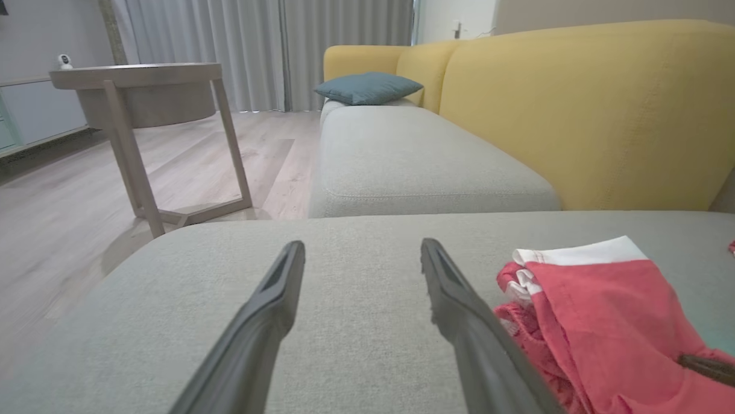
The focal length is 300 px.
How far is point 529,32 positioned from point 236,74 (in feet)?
10.779

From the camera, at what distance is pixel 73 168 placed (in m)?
1.694

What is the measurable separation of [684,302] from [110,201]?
6.035 feet

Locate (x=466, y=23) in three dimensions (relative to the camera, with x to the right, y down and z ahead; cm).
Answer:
(65.3, -121.5, 199.8)

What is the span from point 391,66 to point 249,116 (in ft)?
5.395

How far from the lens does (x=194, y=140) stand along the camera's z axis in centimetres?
227.1

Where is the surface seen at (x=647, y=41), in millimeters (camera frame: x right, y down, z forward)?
(521, -310, 545)

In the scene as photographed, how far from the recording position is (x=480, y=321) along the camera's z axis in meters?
0.071

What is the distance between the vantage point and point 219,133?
250.4cm

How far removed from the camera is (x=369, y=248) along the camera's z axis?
35.9 centimetres

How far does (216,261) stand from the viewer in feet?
1.115

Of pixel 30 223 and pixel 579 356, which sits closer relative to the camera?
pixel 579 356

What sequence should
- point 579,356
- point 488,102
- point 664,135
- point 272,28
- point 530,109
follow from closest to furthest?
point 579,356 < point 664,135 < point 530,109 < point 488,102 < point 272,28

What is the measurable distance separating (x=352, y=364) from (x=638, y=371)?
182 mm

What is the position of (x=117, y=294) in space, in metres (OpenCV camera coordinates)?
(-0.267, 0.093, 0.295)

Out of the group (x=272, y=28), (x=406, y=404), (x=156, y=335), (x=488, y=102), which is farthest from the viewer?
(x=272, y=28)

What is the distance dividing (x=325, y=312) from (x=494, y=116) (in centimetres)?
98.9

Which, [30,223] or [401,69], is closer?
[30,223]

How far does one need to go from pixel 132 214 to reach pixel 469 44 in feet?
5.376

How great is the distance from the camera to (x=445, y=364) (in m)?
0.217

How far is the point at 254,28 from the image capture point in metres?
3.203

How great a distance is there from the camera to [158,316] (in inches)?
10.33

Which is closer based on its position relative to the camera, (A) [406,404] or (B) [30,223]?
(A) [406,404]
